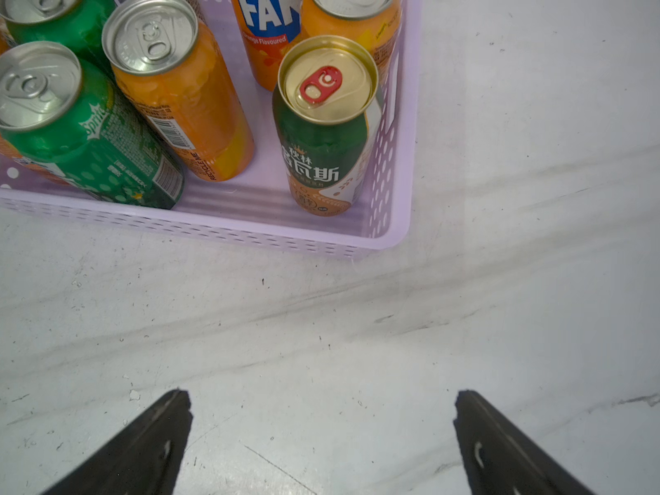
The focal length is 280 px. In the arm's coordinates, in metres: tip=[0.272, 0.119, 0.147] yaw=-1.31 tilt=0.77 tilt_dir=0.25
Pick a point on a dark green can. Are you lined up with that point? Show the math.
Dark green can: at (57, 109)
Where the gripper would land if lowered vertically: (323, 368)
Offset right in the image ~ -0.143 m
Offset up in the image ~ 0.127 m
Image right, in the arm's axes = (cos(yaw), sin(yaw)) = (cos(-1.31), sin(-1.31)) = (0.258, -0.966)
Image up, in the arm's axes = (-sin(yaw), cos(yaw)) = (0.966, 0.258)
Move = offset right * image right + offset up * image up = -0.143 * (0.258, -0.966) + 0.127 * (0.966, 0.258) = (0.086, 0.171) m
New position = tip + move = (0.272, 0.119) + (0.086, 0.171) = (0.358, 0.290) m
Length of the move = sqrt(0.086**2 + 0.171**2) = 0.191 m
Lined up (within 0.02 m)? 0.191 >= 0.02, so no
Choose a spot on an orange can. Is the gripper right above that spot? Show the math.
Orange can: at (161, 48)
Where the gripper would land if lowered vertically: (323, 368)
Offset right in the image ~ -0.094 m
Offset up in the image ~ 0.164 m
Image right, in the arm's axes = (cos(yaw), sin(yaw)) = (cos(-1.31), sin(-1.31)) = (0.258, -0.966)
Image up, in the arm's axes = (-sin(yaw), cos(yaw)) = (0.966, 0.258)
Move = offset right * image right + offset up * image up = -0.094 * (0.258, -0.966) + 0.164 * (0.966, 0.258) = (0.134, 0.133) m
New position = tip + move = (0.272, 0.119) + (0.134, 0.133) = (0.406, 0.252) m
Length of the move = sqrt(0.134**2 + 0.133**2) = 0.189 m
Lined up (within 0.02 m)? 0.189 >= 0.02, so no
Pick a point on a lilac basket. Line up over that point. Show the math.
Lilac basket: at (243, 210)
Where the gripper would land if lowered vertically: (323, 368)
Offset right in the image ~ -0.074 m
Offset up in the image ~ 0.125 m
Image right, in the arm's axes = (cos(yaw), sin(yaw)) = (cos(-1.31), sin(-1.31)) = (0.258, -0.966)
Image up, in the arm's axes = (-sin(yaw), cos(yaw)) = (0.966, 0.258)
Move = offset right * image right + offset up * image up = -0.074 * (0.258, -0.966) + 0.125 * (0.966, 0.258) = (0.102, 0.104) m
New position = tip + move = (0.272, 0.119) + (0.102, 0.104) = (0.374, 0.223) m
Length of the move = sqrt(0.102**2 + 0.104**2) = 0.146 m
Lined up before the move (within 0.02 m)? 0.146 >= 0.02, so no
